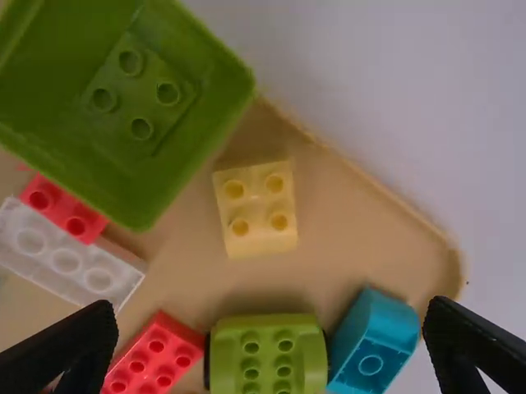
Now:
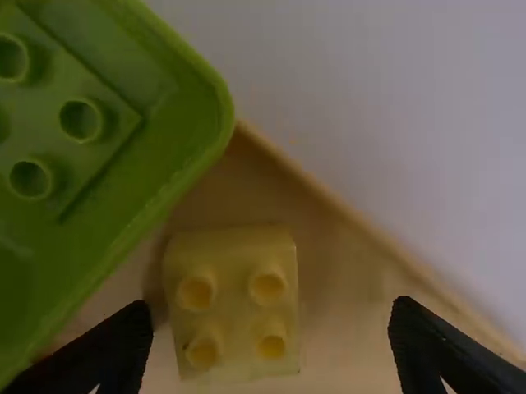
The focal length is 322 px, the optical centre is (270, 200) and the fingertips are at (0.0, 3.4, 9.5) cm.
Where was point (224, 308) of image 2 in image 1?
[251, 202]
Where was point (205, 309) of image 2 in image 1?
[240, 199]
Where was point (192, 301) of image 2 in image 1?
[232, 195]
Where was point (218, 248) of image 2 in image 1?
[245, 166]
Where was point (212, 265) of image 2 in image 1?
[243, 176]
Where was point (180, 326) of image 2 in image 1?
[225, 211]
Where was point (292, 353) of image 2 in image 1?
[293, 228]
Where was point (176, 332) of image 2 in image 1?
[223, 217]
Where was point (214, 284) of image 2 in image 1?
[244, 184]
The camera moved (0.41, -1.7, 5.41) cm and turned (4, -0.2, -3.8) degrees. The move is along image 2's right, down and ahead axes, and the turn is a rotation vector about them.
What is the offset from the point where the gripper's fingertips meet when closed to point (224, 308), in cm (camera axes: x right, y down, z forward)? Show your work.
Match in image 1: (251, 202)
Lens distortion: small
Without the rotation = (251, 202) rotated by (-4, 0.2, 3.8) degrees = (251, 223)
Parallax in y = 223 - 308 = -85 px
Pixels from centre = 223 - 200 = 23 px
Depth = (focal length * move down - pixels from centre * move ahead) / parallax = (322 * (-1.7) - 23 * 5.41) / (-85) = (-547.4 - 124.43) / (-85) = -671.83 / (-85) = 7.9 cm
Right of the camera = (x - centre x) * depth / focal length = (224 - 270) * 7.9 / 322 = -1.1 cm
Down from the camera = (y - centre y) * depth / focal length = (308 - 200) * 7.9 / 322 = 2.6 cm
From the fingertips = (right, down, depth) - fingertips = (-1.1, 2.6, 7.9) - (0.0, 3.4, 9.5) = (-1.1, -0.8, -1.6) cm
Between the fingers? maybe
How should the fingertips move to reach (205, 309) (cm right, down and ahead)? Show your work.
Match in image 1: (240, 199)
Lens distortion: small
Without the rotation = (240, 199) rotated by (-4, 0.2, 3.8) degrees = (240, 220)
Parallax in y = 220 - 309 = -89 px
Pixels from centre = 220 - 200 = 20 px
Depth = (focal length * move down - pixels from centre * move ahead) / parallax = (322 * (-1.7) - 20 * 5.41) / (-89) = (-547.4 - 108.2) / (-89) = -655.6 / (-89) = 7.4 cm
Right of the camera = (x - centre x) * depth / focal length = (205 - 270) * 7.4 / 322 = -1.5 cm
Down from the camera = (y - centre y) * depth / focal length = (309 - 200) * 7.4 / 322 = 2.5 cm
From the fingertips = (right, down, depth) - fingertips = (-1.5, 2.5, 7.4) - (0.0, 3.4, 9.5) = (-1.5, -0.9, -2.1) cm
Between the fingers? maybe
